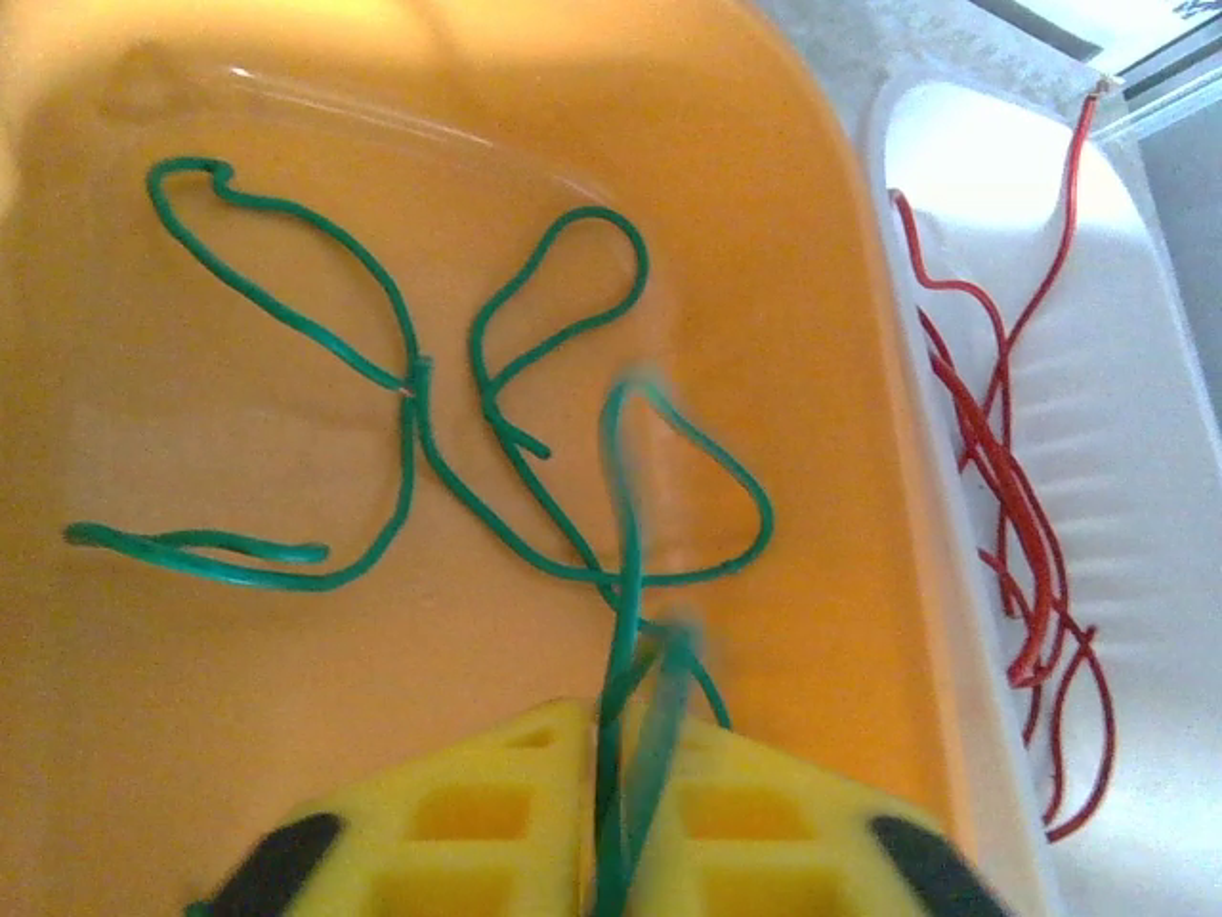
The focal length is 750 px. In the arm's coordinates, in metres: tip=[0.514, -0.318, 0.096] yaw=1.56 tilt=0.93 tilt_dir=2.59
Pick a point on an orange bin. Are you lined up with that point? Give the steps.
Orange bin: at (172, 746)
Going straight down, the gripper lands at: (399, 721)
Offset right in the image ~ -0.040 m
Offset up in the image ~ -0.004 m
Image right, in the arm's axes = (cos(yaw), sin(yaw)) = (cos(1.56), sin(1.56)) = (0.011, 1.000)
Image up, in the arm's axes = (-sin(yaw), cos(yaw)) = (-1.000, 0.011)
Move = offset right * image right + offset up * image up = -0.040 * (0.011, 1.000) + (-0.004) * (-1.000, 0.011) = (0.004, -0.040) m
Goal = tip + move = (0.514, -0.318) + (0.004, -0.040) = (0.518, -0.358) m
Distance to move = sqrt(0.004**2 + (-0.040)**2) = 0.040 m
Lined up (within 0.02 m)? 0.040 >= 0.02, so no
